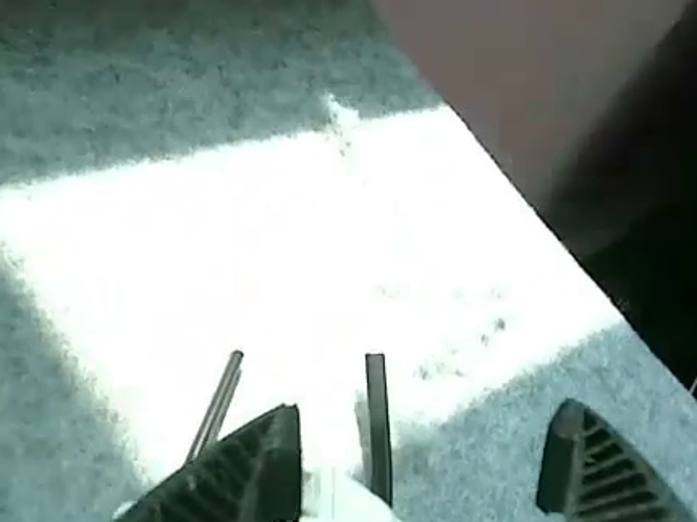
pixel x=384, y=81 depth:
0.270 m
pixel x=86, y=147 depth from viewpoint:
0.200 m
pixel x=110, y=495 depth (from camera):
0.151 m
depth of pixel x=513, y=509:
0.186 m
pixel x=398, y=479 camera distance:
0.178 m
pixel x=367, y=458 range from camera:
0.178 m
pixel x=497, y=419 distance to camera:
0.200 m
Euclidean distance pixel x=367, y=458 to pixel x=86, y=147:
0.112 m
